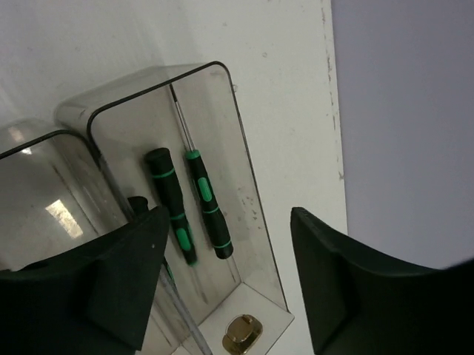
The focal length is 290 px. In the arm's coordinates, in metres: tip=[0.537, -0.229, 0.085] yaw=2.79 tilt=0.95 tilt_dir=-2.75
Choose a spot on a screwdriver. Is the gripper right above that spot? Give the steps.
Screwdriver: pixel (158, 162)
Spot straight below the gripper: (162, 187)
Offset right in the image: about -0.002 m
Offset up in the image: about 0.017 m
Image right, in the arm's axes = (cos(yaw), sin(yaw)) = (cos(2.79), sin(2.79)) = (-0.939, 0.344)
Image up, in the arm's axes = (-sin(yaw), cos(yaw)) = (-0.344, -0.939)
Move = offset right * image right + offset up * image up = -0.002 * (-0.939, 0.344) + 0.017 * (-0.344, -0.939) = (-0.004, -0.017) m
New position = tip + move = (0.537, -0.229) + (-0.004, -0.017) = (0.533, -0.246) m
Length of the move = sqrt((-0.004)^2 + (-0.017)^2) = 0.017 m
Lined up (within 0.02 m)? 0.017 < 0.02, so yes
